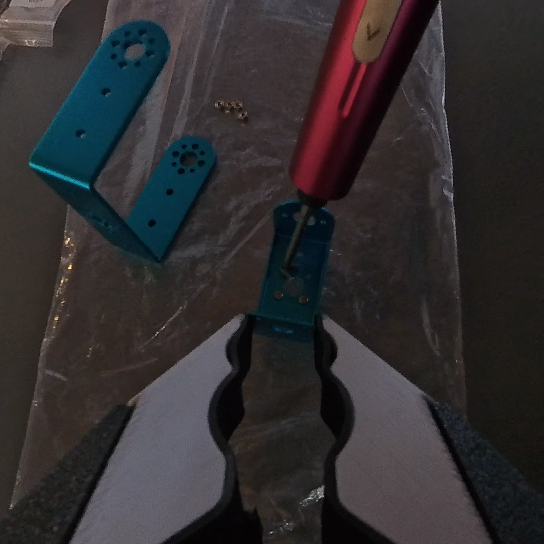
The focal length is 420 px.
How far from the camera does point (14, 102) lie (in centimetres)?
24.7

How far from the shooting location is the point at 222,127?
21.9cm

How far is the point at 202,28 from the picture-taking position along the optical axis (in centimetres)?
24.8

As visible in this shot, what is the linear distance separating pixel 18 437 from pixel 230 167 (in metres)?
0.150

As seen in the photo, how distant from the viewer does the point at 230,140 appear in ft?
0.703

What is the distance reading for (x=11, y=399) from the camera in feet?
0.572

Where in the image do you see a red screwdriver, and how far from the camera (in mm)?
(375, 30), 103 mm

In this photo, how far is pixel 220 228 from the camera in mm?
194

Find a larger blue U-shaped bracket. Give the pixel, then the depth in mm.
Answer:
[113,143], 149 mm

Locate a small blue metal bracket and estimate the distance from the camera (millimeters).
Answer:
(295, 277), 160 millimeters

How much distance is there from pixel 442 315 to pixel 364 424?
92mm

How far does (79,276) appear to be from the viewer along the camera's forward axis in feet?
0.641

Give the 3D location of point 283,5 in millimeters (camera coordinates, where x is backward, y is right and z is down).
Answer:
(-245, 7, -130)

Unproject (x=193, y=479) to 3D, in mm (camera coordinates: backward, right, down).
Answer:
(-70, -14, 38)

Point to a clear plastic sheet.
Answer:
(263, 41)

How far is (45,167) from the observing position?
0.490 ft
